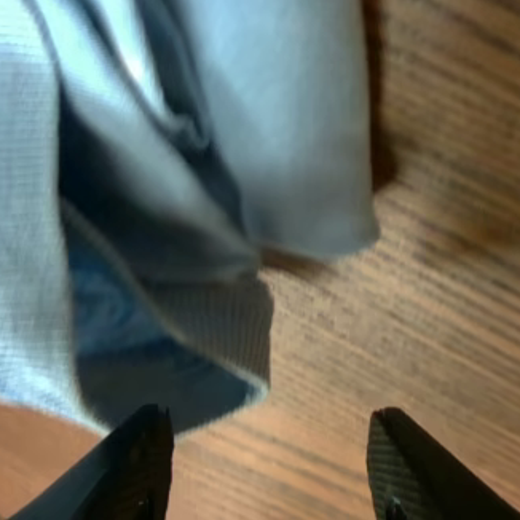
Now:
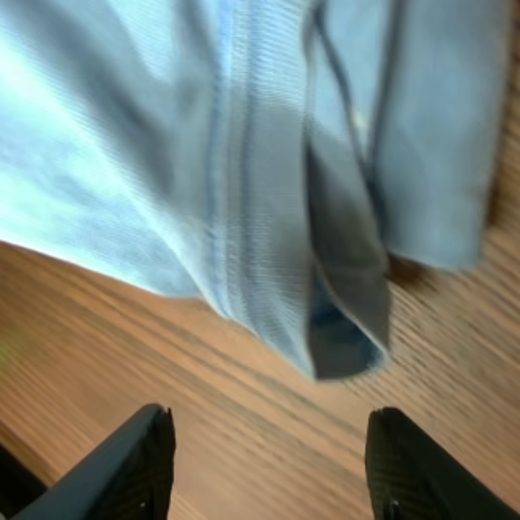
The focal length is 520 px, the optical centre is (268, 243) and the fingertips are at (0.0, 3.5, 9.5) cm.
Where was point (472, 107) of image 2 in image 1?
[306, 16]
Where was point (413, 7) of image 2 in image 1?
out of view
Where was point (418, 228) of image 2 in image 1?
[277, 207]
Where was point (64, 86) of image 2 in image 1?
out of view
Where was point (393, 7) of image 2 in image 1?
out of view
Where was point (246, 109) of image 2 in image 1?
out of view
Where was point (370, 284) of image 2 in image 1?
[235, 288]
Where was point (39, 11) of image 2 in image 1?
out of view
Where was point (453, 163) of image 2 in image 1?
[303, 106]
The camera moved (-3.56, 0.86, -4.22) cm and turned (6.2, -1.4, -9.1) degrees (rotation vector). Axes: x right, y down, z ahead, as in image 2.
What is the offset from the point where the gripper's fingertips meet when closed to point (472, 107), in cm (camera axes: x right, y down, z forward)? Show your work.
Same point in image 1: (306, 16)
Lens distortion: small
Without the rotation = (306, 16) rotated by (-6.2, 1.4, 9.1) degrees = (347, 89)
Disparity in x = 347 - 472 = -125 px
Pixels from centre = 347 - 268 = 79 px
Depth = (focal length × move right - pixels from centre × move ahead) / disparity = (520 × (-3.56) - 79 × (-4.22)) / (-125) = (-1851.2 - (-333.38)) / (-125) = -1517.82 / (-125) = 12.1 cm
Right of the camera = (x - centre x) × depth / focal length = (472 - 268) × 12.1 / 520 = 4.7 cm
Down from the camera = (y - centre y) × depth / focal length = (107 - 243) × 12.1 / 520 = -3.2 cm
From the fingertips = (right, down, depth) - fingertips = (4.7, -3.2, 12.1) - (0.0, 3.5, 9.5) = (4.7, -6.7, 2.6) cm
Would the fingertips close on that exact spot? no
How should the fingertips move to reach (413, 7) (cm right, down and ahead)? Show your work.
Same point in image 1: out of view, so can't triangulate
Estimated depth ≈ 11.5 cm
Right of the camera = (x - centre x) × depth / focal length = (413 - 268) × 11.5 / 520 = 3.2 cm
Down from the camera = (y - centre y) × depth / focal length = (7 - 243) × 11.5 / 520 = -5.2 cm
From the fingertips = (right, down, depth) - fingertips = (3.2, -5.2, 11.5) - (0.0, 3.5, 9.5) = (3.2, -8.7, 2.0) cm
Would the fingertips close on that exact spot? no
